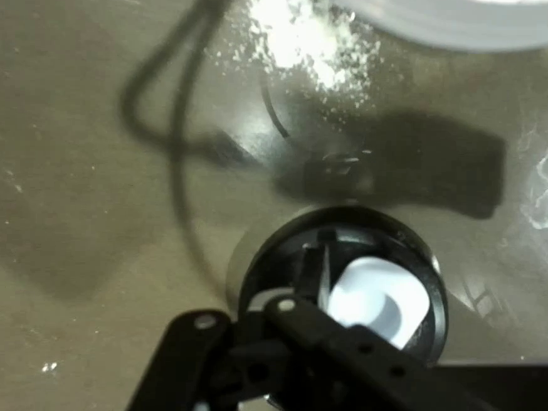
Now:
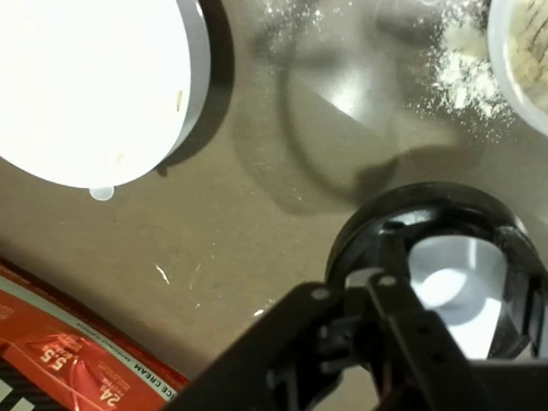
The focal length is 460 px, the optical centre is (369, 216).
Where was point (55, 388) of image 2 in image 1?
out of view
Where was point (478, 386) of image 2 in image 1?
on the gripper
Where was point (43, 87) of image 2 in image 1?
out of view
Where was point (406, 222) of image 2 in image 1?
moved
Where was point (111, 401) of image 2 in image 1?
out of view
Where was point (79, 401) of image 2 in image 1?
out of view
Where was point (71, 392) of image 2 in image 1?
out of view
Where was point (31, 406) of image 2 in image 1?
out of view
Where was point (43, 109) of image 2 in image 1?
out of view
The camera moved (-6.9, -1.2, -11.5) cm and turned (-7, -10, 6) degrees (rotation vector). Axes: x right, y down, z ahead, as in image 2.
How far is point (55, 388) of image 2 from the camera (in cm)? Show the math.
In image 1: out of view, so can't triangulate
Depth by eye ≈ 34.6 cm
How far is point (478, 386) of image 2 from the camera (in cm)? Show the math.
In image 1: it moves with the camera, so can't triangulate
Depth by eye ≈ 7.9 cm
